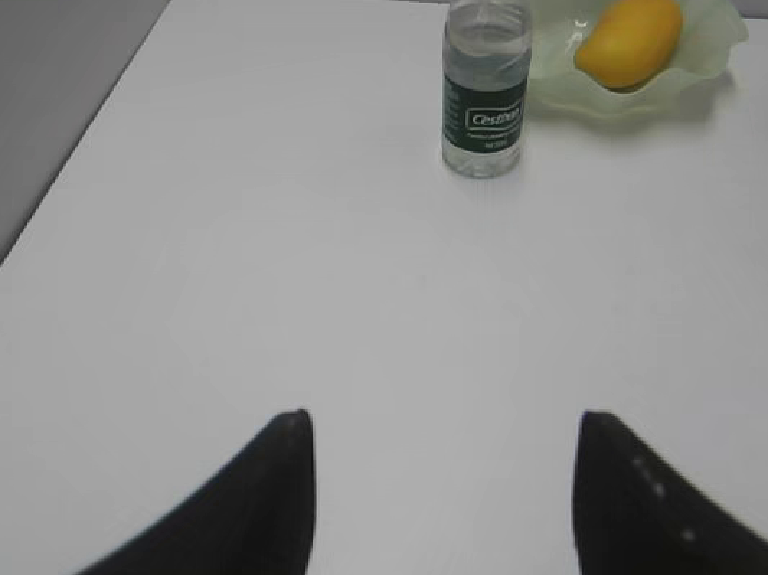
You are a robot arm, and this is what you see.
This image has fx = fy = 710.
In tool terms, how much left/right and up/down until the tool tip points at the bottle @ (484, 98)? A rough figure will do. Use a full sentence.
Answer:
Depth aside, aligning with the bottle @ (484, 98) needs a move of 3 cm to the right and 1 cm up.
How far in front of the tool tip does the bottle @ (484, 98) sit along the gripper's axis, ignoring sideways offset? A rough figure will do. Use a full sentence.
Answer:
For the fingertips to be even with the bottle @ (484, 98), the arm must advance 38 cm.
